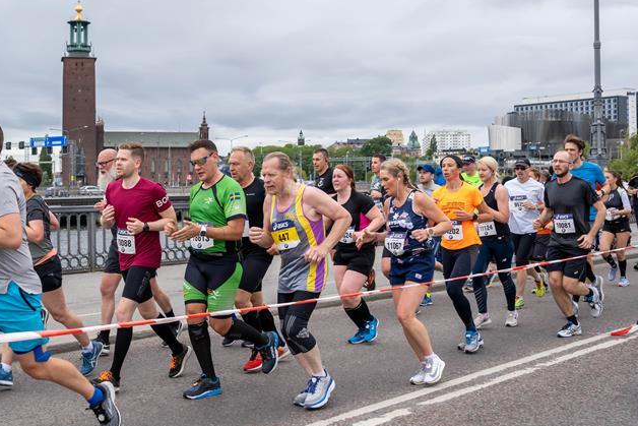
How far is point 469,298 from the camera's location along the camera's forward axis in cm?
1086

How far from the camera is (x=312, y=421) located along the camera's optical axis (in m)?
4.89

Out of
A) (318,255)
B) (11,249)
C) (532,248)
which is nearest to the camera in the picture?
(11,249)

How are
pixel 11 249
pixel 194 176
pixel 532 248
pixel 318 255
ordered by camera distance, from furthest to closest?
pixel 532 248
pixel 194 176
pixel 318 255
pixel 11 249

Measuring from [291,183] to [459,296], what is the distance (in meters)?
2.60

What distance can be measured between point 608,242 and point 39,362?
34.6ft

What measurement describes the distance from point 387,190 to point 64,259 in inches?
311

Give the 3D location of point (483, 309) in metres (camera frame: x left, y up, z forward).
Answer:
(-1.92, -1.13, 8.25)

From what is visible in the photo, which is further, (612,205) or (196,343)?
(612,205)

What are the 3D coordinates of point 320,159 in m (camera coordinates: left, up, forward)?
(-0.02, 0.70, 8.87)

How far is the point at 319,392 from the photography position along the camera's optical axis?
5172 mm

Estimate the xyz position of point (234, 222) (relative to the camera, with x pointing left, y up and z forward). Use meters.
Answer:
(0.68, -0.07, 5.46)

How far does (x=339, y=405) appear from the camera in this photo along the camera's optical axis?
5277 mm

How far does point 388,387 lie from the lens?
575 cm

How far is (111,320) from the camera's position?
659 cm

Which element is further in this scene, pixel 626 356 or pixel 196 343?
pixel 626 356

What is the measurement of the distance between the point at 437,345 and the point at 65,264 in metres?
7.65

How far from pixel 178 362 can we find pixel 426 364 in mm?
2157

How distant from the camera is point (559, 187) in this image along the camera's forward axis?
7.96m

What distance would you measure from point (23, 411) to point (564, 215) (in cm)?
593

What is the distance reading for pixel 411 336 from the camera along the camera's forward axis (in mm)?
5873

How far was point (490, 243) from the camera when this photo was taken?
29.4 feet

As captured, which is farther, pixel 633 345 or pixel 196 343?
pixel 633 345
